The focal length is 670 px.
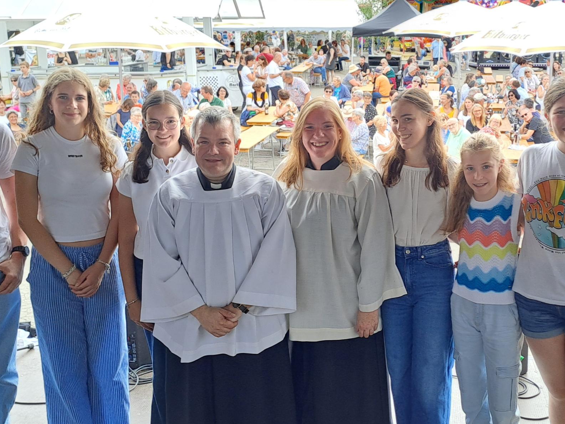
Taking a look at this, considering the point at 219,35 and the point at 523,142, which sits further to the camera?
the point at 219,35

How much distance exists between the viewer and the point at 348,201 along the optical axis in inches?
111

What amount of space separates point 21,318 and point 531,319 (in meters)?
4.11

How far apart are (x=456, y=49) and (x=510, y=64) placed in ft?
62.6

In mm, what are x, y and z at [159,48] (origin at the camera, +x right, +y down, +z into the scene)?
(-1454, -1931, 7822)

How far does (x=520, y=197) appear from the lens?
294 centimetres

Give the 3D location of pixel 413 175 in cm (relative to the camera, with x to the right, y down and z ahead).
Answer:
(58, -16, 300)

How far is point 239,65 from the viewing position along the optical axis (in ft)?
58.8

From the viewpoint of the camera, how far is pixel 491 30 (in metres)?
9.36

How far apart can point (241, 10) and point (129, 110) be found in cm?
1225

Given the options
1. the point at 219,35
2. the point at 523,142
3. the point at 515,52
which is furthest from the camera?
the point at 219,35

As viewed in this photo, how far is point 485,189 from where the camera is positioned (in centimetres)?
290

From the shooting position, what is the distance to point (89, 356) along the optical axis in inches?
123

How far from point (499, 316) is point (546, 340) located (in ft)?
0.71

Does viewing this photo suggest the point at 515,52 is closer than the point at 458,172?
No

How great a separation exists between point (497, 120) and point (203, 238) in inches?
305

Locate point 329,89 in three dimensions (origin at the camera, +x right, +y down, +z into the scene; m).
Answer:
(1.00, -2.60, 14.24)

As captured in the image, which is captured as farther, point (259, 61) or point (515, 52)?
point (259, 61)

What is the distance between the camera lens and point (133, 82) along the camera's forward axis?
16601 millimetres

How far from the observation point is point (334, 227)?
2.80 meters

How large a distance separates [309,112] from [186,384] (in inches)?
49.9

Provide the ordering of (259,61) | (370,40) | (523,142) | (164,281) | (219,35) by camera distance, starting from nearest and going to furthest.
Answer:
1. (164,281)
2. (523,142)
3. (259,61)
4. (219,35)
5. (370,40)

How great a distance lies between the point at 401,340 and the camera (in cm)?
300
